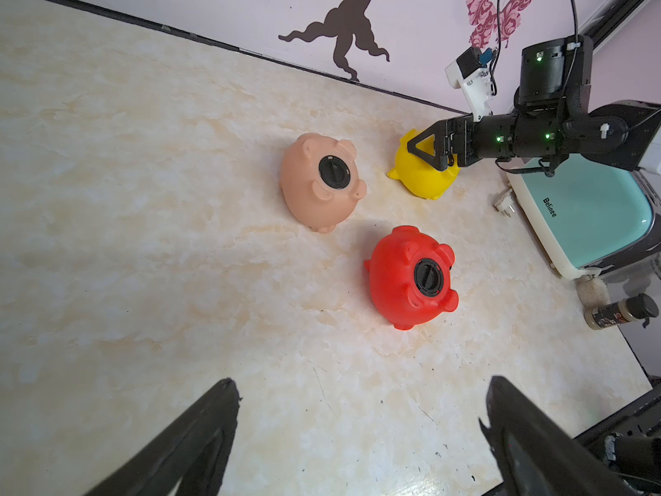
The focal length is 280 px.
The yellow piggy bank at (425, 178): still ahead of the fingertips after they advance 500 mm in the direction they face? no
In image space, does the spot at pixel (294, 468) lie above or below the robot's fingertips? below
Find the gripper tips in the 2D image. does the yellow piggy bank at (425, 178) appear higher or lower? higher
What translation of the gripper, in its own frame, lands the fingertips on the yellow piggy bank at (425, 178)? 11 cm to the right, 4 cm down, 40 cm forward
